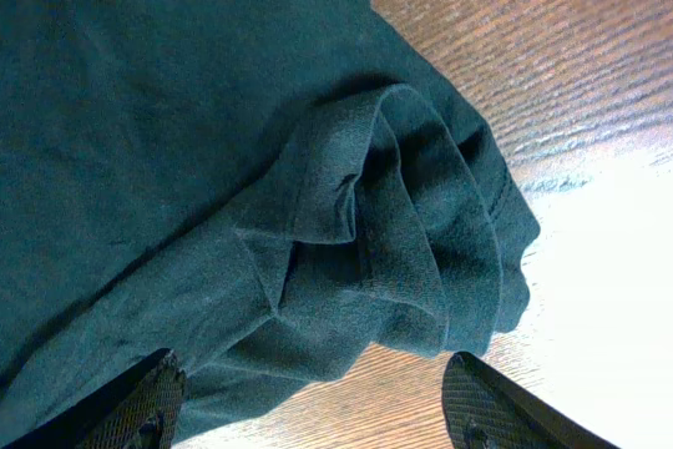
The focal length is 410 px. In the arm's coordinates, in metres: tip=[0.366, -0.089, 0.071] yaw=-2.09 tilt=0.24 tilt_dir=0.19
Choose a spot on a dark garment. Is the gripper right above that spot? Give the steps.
Dark garment: at (217, 191)
Where the gripper would land: (332, 293)
Error right in the image ≈ -0.054 m
Error up in the image ≈ 0.028 m
Image right, in the arm's axes = (cos(yaw), sin(yaw)) = (cos(-2.09), sin(-2.09)) = (-0.496, -0.868)
Image up, in the arm's axes = (-sin(yaw), cos(yaw)) = (0.868, -0.496)
Move = error right × image right + error up × image up = -0.054 × (-0.496, -0.868) + 0.028 × (0.868, -0.496) = (0.051, 0.033) m
Target = tip + move = (0.366, -0.089) + (0.051, 0.033) = (0.417, -0.056) m
Length of the move = √(0.051² + 0.033²) = 0.061 m
Lined up (within 0.02 m)? 0.061 ≥ 0.02, so no
